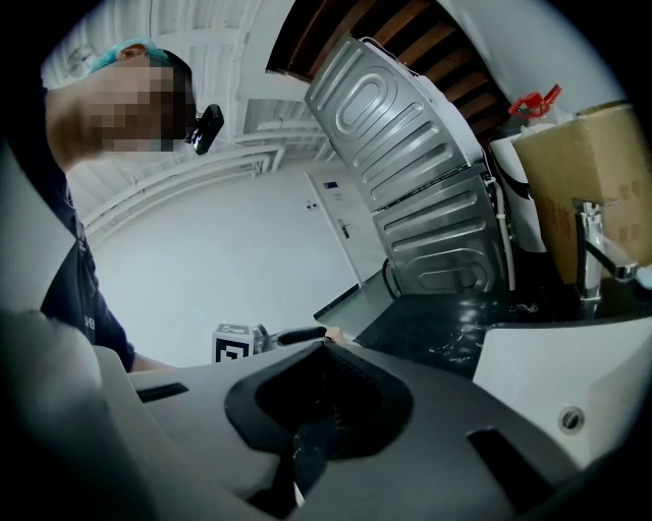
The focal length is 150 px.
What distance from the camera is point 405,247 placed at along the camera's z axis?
666mm

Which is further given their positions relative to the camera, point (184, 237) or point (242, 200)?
point (242, 200)

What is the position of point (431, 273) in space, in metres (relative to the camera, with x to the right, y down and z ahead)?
(0.476, 0.045, 0.612)

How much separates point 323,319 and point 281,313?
56.2cm

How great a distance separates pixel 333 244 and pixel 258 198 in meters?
1.285

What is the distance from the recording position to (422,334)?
280mm

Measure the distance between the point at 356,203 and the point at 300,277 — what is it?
5.690 ft

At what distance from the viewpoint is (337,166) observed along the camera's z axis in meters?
2.677

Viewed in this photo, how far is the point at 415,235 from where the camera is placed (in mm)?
604

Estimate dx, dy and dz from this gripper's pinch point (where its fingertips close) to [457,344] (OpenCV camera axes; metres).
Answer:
(0.243, 0.093, 0.099)

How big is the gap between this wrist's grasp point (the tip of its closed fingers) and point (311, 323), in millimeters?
2115

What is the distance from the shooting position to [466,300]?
289mm

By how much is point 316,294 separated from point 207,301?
139.4 cm

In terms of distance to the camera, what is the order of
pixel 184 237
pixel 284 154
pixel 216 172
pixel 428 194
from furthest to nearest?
pixel 284 154, pixel 216 172, pixel 184 237, pixel 428 194

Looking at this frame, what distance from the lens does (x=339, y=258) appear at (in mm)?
2397

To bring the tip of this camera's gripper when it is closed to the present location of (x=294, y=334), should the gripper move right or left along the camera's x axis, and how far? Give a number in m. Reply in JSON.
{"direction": "left", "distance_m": 0.053}

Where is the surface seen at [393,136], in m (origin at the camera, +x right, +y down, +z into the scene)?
(0.266, -0.494, 0.472)

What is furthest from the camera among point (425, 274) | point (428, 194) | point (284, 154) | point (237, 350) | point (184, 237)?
point (284, 154)

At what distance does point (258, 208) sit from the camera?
1894 mm

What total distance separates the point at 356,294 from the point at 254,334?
86.65 inches

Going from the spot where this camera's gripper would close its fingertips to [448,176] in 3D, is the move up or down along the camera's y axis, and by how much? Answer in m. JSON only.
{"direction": "up", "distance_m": 0.351}

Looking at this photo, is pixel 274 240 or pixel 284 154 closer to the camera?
pixel 274 240

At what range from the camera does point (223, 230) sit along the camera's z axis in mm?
1659

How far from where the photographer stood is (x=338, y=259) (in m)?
2.389

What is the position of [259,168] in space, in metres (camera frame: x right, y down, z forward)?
(-0.919, -1.316, 1.837)

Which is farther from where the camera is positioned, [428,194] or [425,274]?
[425,274]

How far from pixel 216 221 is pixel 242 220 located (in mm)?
331
